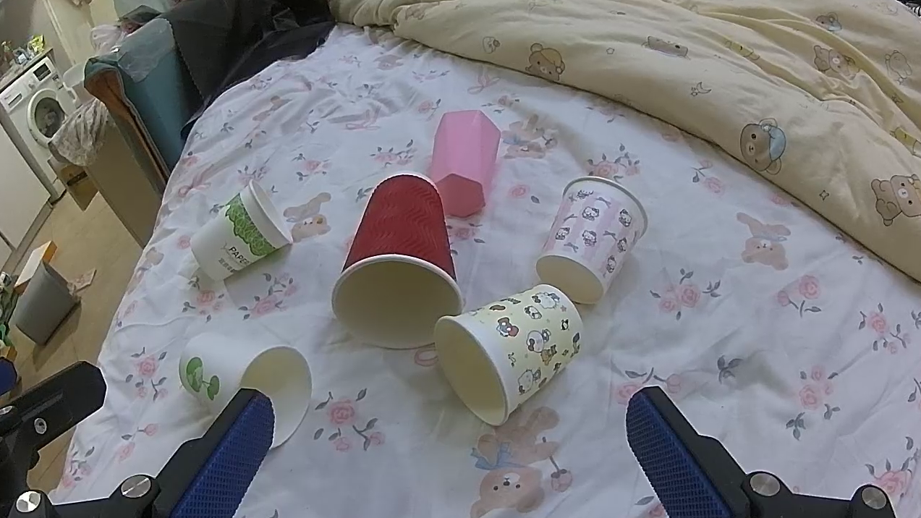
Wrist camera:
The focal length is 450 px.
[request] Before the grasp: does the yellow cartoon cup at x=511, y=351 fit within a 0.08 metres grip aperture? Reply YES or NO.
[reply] YES
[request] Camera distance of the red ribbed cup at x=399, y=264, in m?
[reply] Relative to the camera, the red ribbed cup at x=399, y=264 sits at a depth of 0.270 metres.
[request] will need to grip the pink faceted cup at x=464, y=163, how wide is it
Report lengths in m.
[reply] The pink faceted cup at x=464, y=163 is approximately 0.059 metres in width.
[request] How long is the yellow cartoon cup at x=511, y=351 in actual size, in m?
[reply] The overall length of the yellow cartoon cup at x=511, y=351 works out to 0.091 metres.
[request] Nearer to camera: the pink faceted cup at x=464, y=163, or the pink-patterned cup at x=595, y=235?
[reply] The pink faceted cup at x=464, y=163 and the pink-patterned cup at x=595, y=235 differ in depth, and the closer of them is the pink-patterned cup.
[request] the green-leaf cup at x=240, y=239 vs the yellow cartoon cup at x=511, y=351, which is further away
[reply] Of the two, the green-leaf cup at x=240, y=239 and the yellow cartoon cup at x=511, y=351, the farther is the green-leaf cup.
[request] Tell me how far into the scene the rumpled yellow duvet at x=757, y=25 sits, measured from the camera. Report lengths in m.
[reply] The estimated depth of the rumpled yellow duvet at x=757, y=25 from the camera is 0.457 metres.
